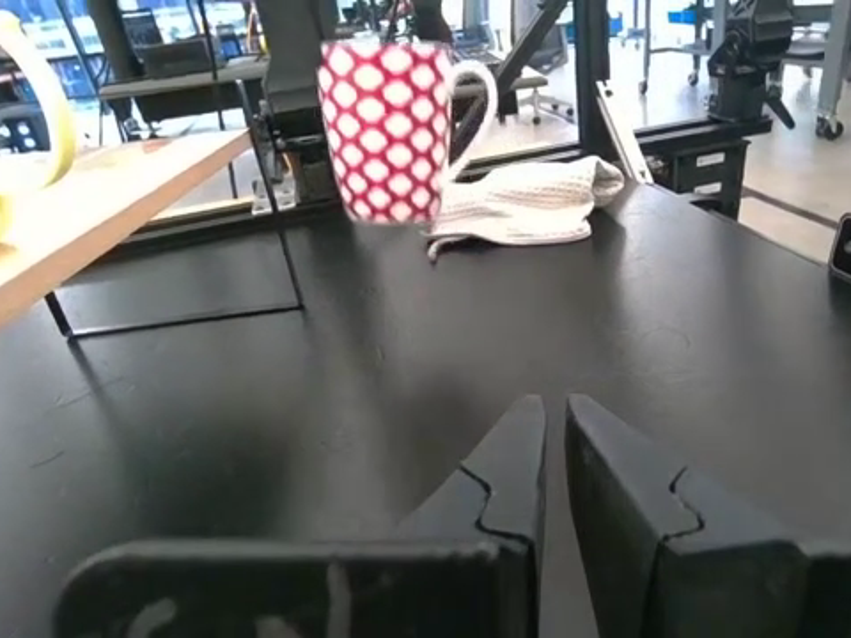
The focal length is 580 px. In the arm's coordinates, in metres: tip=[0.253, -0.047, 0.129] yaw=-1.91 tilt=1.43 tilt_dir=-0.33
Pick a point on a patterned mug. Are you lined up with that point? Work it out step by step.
Patterned mug: pixel (385, 82)
Where the gripper would land if lowered vertically: below the image
Gap right in the image ≈ -0.074 m
Gap up in the image ≈ 0.274 m
Image right, in the arm's axes = (cos(yaw), sin(yaw)) = (cos(-1.91), sin(-1.91)) = (-0.333, -0.943)
Image up, in the arm's axes = (-sin(yaw), cos(yaw)) = (0.943, -0.333)
Move = gap right * image right + gap up * image up = -0.074 * (-0.333, -0.943) + 0.274 * (0.943, -0.333) = (0.283, -0.021) m
New position = tip + move = (0.253, -0.047) + (0.283, -0.021) = (0.536, -0.068) m
Distance to move = sqrt(0.283^2 + (-0.021)^2) = 0.284 m
Lined up (within 0.02 m)? 0.284 >= 0.02, so no
